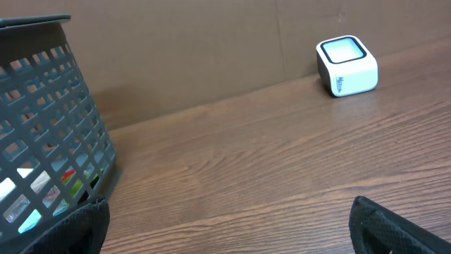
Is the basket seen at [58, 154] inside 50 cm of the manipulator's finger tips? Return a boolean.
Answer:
true
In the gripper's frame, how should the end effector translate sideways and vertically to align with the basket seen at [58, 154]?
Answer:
21.2 cm to the left / 8.5 cm down
